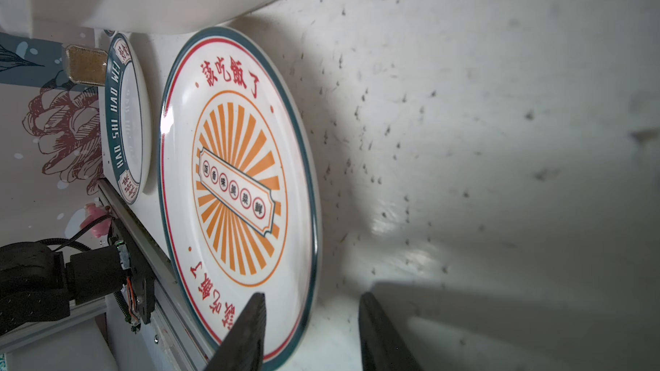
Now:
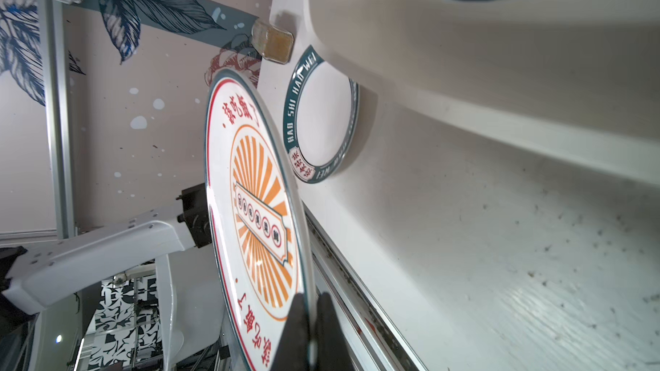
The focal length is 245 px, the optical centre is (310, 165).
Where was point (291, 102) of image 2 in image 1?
[113, 122]
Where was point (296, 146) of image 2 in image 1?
[126, 169]
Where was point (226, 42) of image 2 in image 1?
[48, 80]
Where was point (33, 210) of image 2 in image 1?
out of view
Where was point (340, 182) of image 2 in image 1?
hidden
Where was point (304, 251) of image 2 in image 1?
moved
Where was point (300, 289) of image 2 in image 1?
moved
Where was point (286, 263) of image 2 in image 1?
moved
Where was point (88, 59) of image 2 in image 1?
out of view
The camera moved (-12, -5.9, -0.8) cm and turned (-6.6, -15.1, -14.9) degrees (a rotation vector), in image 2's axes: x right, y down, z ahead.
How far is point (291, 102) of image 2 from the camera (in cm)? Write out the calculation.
Same point in image 1: (113, 122)
Lens distortion: small
Corrected for the turn = (113, 122) rotated by (6.6, 15.1, 14.9) degrees = (215, 64)
Disparity in x = 215 - 291 = -76 px
Pixels from centre = 215 - 310 = -95 px
Depth = (focal length · move right - pixels from centre · move ahead) / disparity = (245 · (-12) - (-95) · (-0.8)) / (-76) = (-2940 - 76) / (-76) = -3016 / (-76) = 39.7 cm
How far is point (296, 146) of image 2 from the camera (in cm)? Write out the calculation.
Same point in image 1: (126, 169)
Lens distortion: small
Corrected for the turn = (126, 169) rotated by (6.6, 15.1, 14.9) degrees = (217, 108)
Disparity in x = 217 - 296 = -79 px
Pixels from centre = 217 - 310 = -93 px
Depth = (focal length · move right - pixels from centre · move ahead) / disparity = (245 · (-12) - (-93) · (-0.8)) / (-79) = (-2940 - 74.4) / (-79) = -3014.4 / (-79) = 38.2 cm
